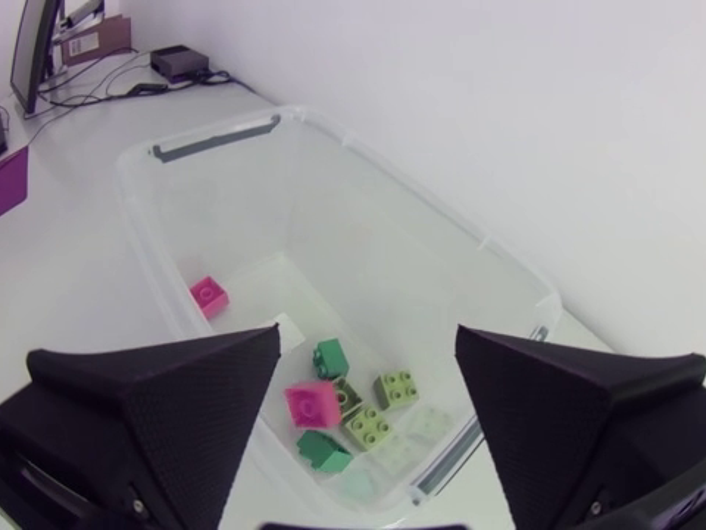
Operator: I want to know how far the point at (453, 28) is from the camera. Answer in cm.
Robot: 35.9cm
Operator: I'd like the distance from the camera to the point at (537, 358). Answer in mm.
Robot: 63mm
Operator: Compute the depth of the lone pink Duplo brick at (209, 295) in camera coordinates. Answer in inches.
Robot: 12.3in
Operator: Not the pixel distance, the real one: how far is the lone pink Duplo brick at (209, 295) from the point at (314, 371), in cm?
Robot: 12.8cm
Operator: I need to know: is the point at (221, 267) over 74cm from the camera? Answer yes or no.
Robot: No
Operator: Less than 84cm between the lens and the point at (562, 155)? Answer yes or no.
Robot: Yes
